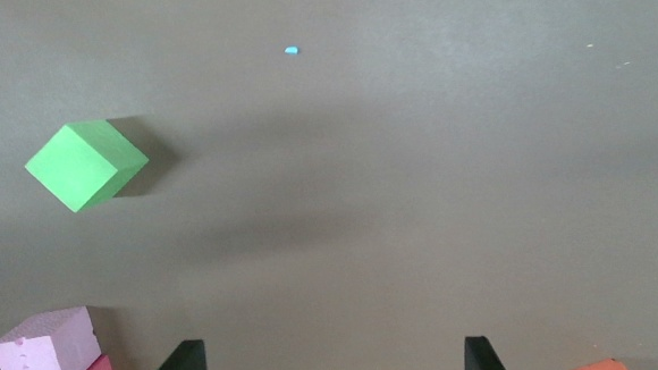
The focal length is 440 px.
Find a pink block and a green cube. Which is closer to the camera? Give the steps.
Pink block: pixel (51, 349), depth: about 42.9 cm
Green cube: pixel (84, 165), depth: about 38.7 cm
Depths: 38.7 < 42.9
Closer to the camera: green cube
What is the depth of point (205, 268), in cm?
47.4
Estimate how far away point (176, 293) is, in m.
0.481
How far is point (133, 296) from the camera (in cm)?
48.2
